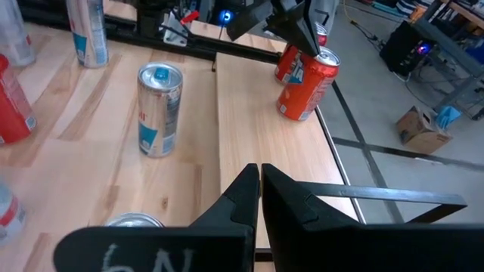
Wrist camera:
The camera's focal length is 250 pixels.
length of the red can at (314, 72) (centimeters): 13
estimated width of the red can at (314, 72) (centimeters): 6
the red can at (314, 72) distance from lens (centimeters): 38
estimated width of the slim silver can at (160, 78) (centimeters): 5
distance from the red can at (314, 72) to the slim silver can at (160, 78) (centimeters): 23
